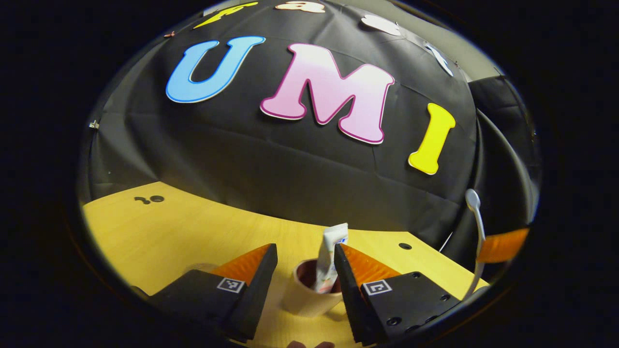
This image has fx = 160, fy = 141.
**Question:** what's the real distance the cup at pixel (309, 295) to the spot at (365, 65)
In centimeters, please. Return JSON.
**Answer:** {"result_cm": 62.6}

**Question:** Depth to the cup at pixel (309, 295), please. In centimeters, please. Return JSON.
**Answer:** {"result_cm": 12.5}

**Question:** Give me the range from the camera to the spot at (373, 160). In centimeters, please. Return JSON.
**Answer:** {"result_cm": 42.4}

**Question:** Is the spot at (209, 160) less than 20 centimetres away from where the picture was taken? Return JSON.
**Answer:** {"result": false}

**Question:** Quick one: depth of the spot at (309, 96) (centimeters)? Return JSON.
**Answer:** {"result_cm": 36.2}

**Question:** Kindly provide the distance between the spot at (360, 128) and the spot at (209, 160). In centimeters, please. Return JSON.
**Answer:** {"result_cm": 45.2}

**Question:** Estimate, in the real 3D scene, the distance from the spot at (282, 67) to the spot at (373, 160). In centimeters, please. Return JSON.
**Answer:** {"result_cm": 40.5}

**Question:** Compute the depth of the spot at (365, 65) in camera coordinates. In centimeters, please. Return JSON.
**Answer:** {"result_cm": 34.4}

